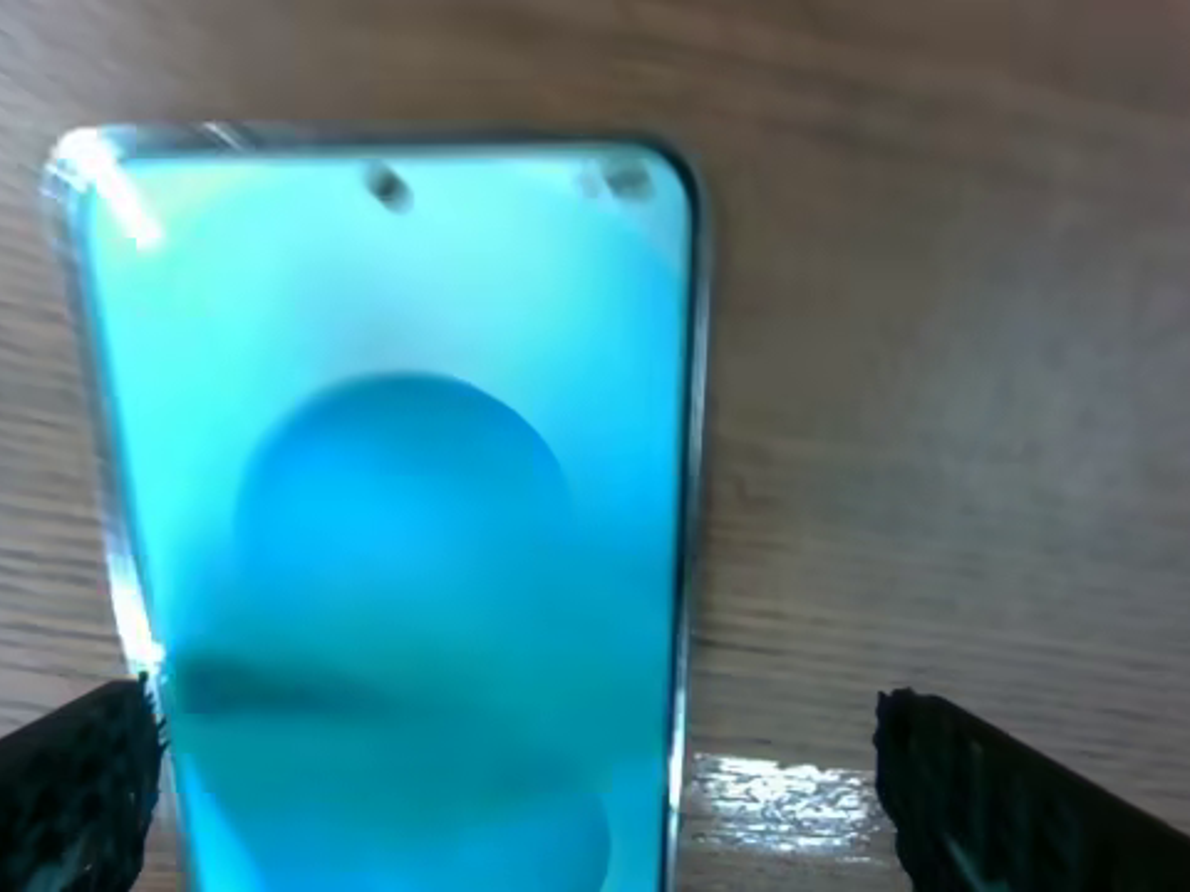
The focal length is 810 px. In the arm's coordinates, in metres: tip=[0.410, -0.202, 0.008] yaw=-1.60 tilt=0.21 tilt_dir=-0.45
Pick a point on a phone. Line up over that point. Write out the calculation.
Phone: pixel (397, 499)
Spot straight below the gripper: (520, 679)
Offset right in the picture ≈ -0.016 m
Offset up in the picture ≈ 0.026 m
Picture right, in the arm's axes = (cos(yaw), sin(yaw)) = (cos(-1.60), sin(-1.60)) = (-0.029, -1.000)
Picture up, in the arm's axes = (-sin(yaw), cos(yaw)) = (1.000, -0.029)
Move = offset right * picture right + offset up * picture up = -0.016 * (-0.029, -1.000) + 0.026 * (1.000, -0.029) = (0.026, 0.015) m
New position = tip + move = (0.410, -0.202) + (0.026, 0.015) = (0.436, -0.187) m
Distance to move = sqrt(0.026^2 + 0.015^2) = 0.030 m
Lined up before moving (within 0.02 m)? 0.030 >= 0.02, so no
